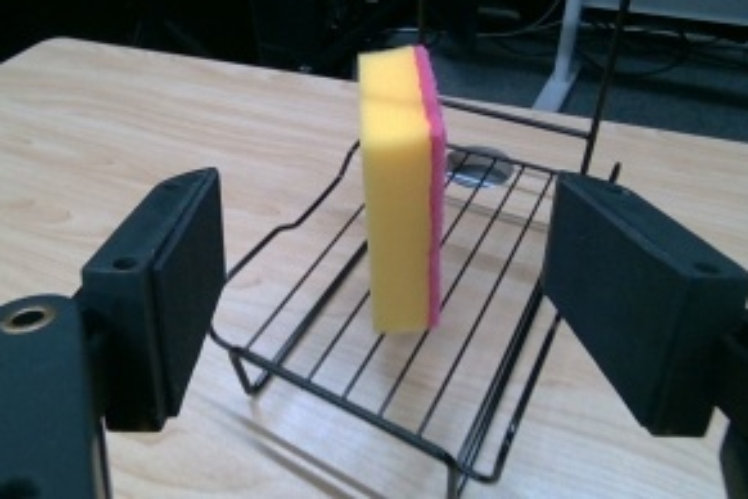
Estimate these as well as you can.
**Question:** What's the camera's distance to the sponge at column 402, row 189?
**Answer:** approx. 201 mm

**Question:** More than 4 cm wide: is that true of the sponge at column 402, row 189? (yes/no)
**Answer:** no

